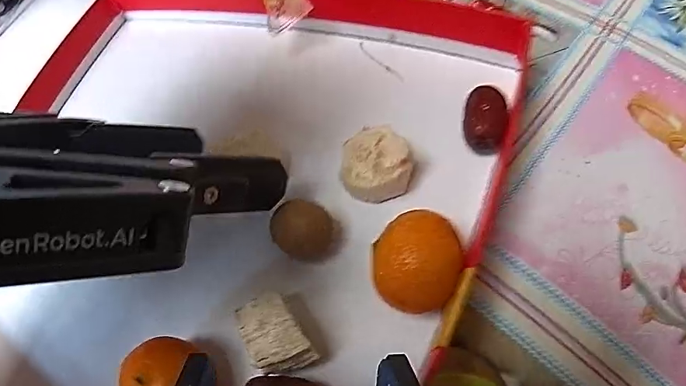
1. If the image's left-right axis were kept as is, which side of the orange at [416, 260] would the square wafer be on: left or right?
Left
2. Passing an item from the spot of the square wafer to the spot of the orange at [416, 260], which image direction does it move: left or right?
Right
